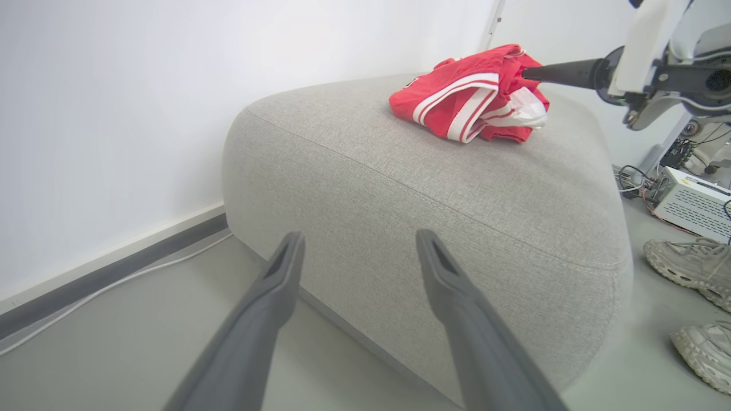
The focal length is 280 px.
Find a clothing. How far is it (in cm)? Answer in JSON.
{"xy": [473, 99], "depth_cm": 29.8}
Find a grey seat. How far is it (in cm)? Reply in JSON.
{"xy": [341, 173], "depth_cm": 32.3}
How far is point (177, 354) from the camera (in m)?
0.427
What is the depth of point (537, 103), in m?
0.317
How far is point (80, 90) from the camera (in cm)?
35.5
